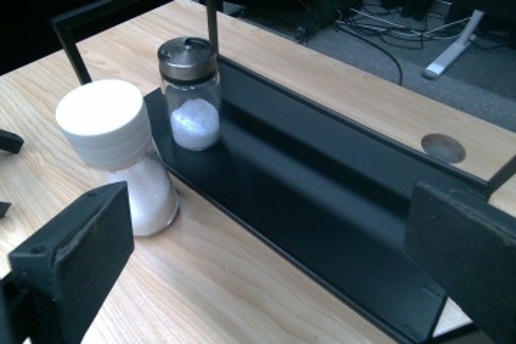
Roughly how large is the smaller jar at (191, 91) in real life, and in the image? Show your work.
Real size ≈ 11.3 cm
Edges: (185, 38), (199, 149)
Size in pixels = √((199 − 185)² + (149 − 38)²) = 112 px
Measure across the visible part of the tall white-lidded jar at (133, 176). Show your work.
Real size ≈ 13.6 cm
Edges: (87, 85), (160, 230)
Size in pixels = √((160 − 87)² + (230 − 85)²) = 162 px
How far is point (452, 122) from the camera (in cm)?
40.2
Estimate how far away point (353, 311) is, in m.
0.250
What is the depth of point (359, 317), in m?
0.247
